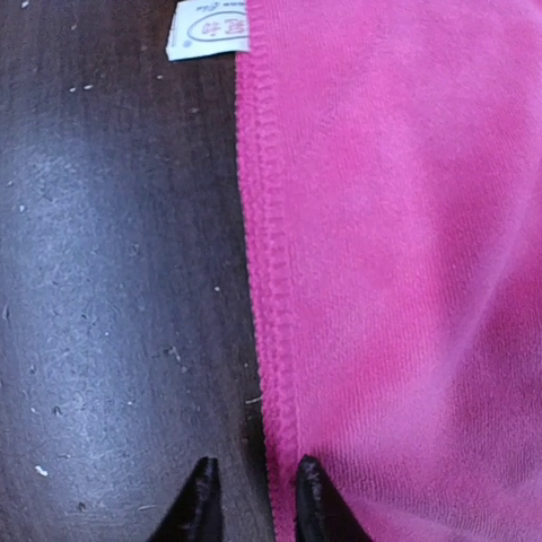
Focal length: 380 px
Operator: Which side border of the image, left or right, has more space between it and the pink towel near column 424, row 180?
Robot: left
Operator: After flipping this image so top swaps with bottom, is the pink towel near column 424, row 180 on the left or right?
Robot: right
